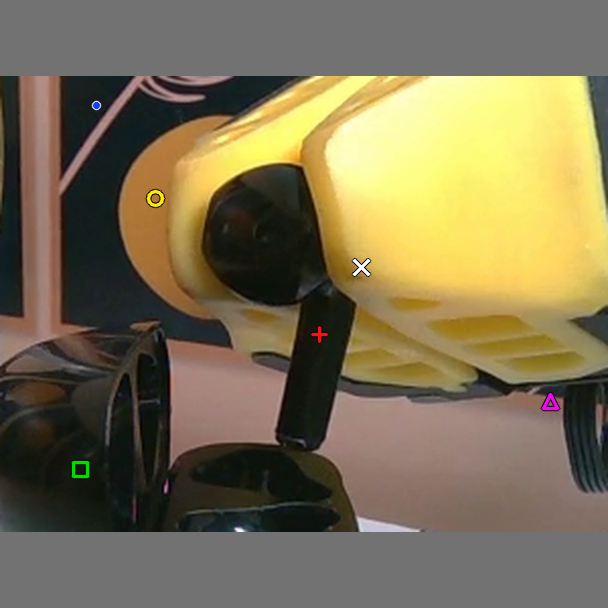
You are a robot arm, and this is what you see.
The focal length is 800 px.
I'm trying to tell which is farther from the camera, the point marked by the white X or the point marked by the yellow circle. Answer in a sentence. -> The point marked by the yellow circle is farther.
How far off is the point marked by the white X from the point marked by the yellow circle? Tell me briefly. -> Around 26.8 inches, point to point.
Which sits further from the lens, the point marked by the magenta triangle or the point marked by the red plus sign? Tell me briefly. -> The point marked by the magenta triangle, by depth.
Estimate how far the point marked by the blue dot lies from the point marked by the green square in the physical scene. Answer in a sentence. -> I'd say 28.5 inches.
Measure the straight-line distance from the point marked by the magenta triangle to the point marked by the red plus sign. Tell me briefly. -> Approximately 24.5 inches.
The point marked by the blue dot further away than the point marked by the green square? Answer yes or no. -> Yes
